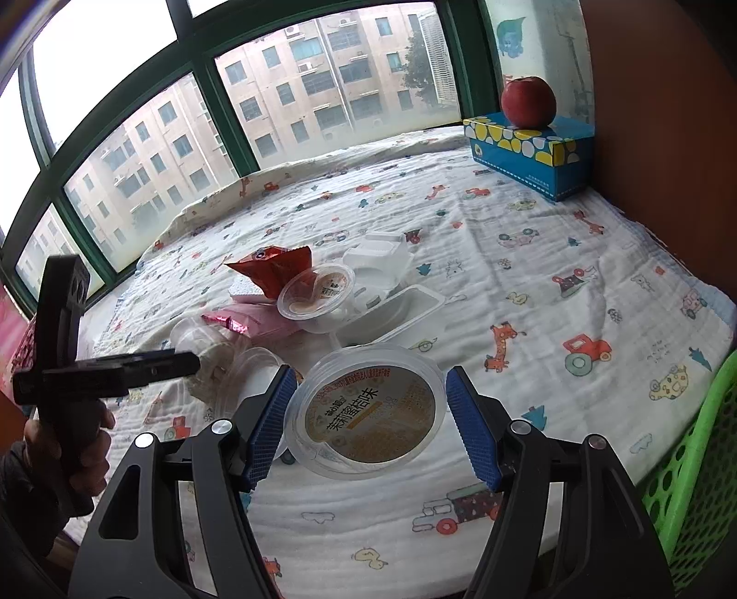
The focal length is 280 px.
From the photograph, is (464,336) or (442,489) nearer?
(442,489)

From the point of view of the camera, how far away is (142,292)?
502 mm

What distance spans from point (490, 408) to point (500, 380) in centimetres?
11.2

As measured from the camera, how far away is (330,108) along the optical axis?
1.889ft

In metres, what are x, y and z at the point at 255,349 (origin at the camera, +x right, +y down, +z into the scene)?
(-0.094, 0.042, 0.216)

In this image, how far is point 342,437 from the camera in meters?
0.108

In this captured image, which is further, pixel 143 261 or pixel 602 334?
pixel 143 261

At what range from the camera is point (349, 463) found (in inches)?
4.35

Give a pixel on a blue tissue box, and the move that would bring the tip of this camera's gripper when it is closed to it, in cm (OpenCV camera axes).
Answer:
[529,152], offset (21.3, -23.3, 17.6)

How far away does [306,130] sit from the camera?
0.598 m

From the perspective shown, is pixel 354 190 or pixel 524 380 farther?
pixel 354 190

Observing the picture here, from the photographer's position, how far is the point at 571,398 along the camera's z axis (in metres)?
0.147

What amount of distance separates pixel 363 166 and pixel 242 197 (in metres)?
0.302

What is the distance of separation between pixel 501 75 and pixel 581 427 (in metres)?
0.802

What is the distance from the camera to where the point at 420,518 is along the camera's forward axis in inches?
4.98

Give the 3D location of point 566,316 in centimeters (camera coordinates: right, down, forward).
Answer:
(16.1, 1.6, 19.5)

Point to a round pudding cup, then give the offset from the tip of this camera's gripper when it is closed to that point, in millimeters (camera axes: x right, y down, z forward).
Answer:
(369, 413), offset (-2, 9, -23)

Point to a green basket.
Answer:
(695, 466)

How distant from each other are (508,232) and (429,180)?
8.03 inches

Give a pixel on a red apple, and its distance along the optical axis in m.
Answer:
[527,102], 0.279 m

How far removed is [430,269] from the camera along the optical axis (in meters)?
0.287
